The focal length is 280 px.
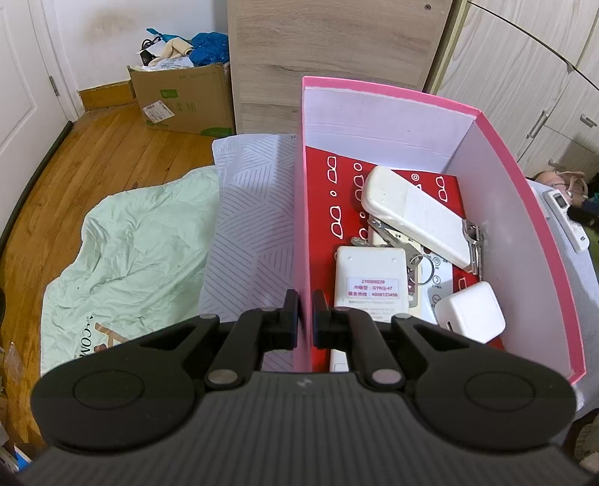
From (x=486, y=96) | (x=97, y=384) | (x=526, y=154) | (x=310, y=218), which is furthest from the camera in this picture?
(x=526, y=154)

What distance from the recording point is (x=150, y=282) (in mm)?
547

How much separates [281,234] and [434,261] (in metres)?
0.148

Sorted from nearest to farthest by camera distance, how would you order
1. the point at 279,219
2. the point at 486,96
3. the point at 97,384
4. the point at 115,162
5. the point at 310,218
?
the point at 97,384 < the point at 310,218 < the point at 279,219 < the point at 486,96 < the point at 115,162

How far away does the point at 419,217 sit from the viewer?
0.239 m

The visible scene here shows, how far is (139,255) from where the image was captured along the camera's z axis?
1.915 feet

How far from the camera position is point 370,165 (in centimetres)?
29.7

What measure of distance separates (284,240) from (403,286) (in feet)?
0.372

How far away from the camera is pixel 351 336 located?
0.084 meters

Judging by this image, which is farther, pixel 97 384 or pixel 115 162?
pixel 115 162

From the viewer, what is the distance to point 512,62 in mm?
408

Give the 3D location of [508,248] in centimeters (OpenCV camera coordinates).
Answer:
(20.0, 1.6, 21.7)

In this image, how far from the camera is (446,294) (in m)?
0.234

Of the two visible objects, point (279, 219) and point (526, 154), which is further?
point (526, 154)

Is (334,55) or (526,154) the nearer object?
(334,55)

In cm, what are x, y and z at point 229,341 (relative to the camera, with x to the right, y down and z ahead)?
(-2.1, 3.2, 7.5)

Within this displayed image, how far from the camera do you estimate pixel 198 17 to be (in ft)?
2.237

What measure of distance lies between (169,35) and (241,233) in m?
0.898

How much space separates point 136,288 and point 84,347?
207mm

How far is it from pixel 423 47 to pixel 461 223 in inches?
17.73

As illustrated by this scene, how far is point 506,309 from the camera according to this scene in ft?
0.687

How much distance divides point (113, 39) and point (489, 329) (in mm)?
1341

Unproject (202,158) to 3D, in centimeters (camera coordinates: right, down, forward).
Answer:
(-30.3, -22.2, 79.5)
